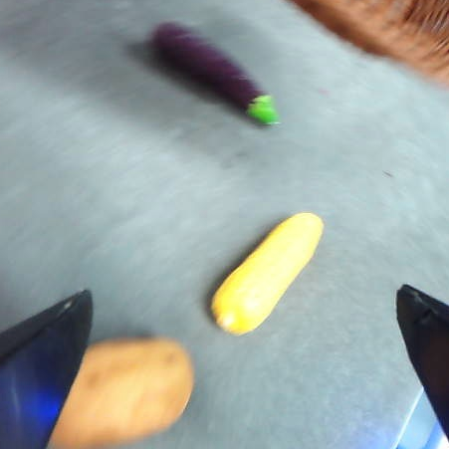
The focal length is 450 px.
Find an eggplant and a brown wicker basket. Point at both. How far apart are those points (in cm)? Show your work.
Eggplant: at (177, 45), depth ≈ 48.9 cm
Brown wicker basket: at (443, 23), depth ≈ 32.1 cm
Difference across the image ≈ 21.8 cm
Depth difference = 48.9 - 32.1 = 16.8 cm
Distance = √(difference across the image² + depth difference²) = √(21.8² + 16.8²) = 27.5 cm
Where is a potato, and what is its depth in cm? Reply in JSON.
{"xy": [131, 389], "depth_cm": 26.1}
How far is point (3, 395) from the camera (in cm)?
8.8
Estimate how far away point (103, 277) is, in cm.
35.5
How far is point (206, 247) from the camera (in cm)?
39.2
